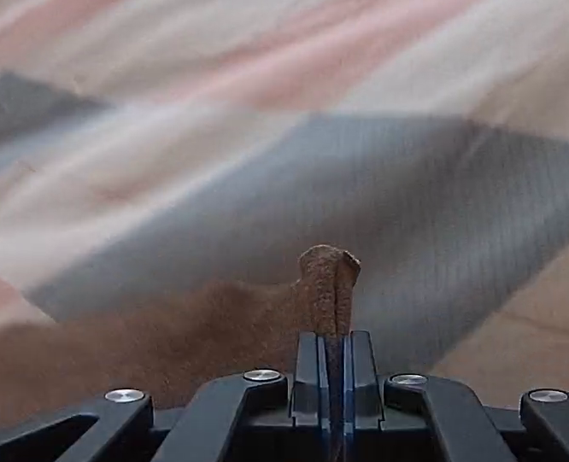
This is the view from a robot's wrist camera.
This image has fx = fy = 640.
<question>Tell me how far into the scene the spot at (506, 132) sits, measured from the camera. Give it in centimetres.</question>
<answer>around 20.9 cm</answer>
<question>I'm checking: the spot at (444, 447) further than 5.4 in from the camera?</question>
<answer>no</answer>
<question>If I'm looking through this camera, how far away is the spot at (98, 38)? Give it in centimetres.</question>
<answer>around 41.7 cm</answer>
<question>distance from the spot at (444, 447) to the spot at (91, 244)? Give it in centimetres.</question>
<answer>around 21.7 cm</answer>
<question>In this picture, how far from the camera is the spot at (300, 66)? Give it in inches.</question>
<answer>around 11.7 in</answer>
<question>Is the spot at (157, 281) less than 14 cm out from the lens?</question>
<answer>no</answer>
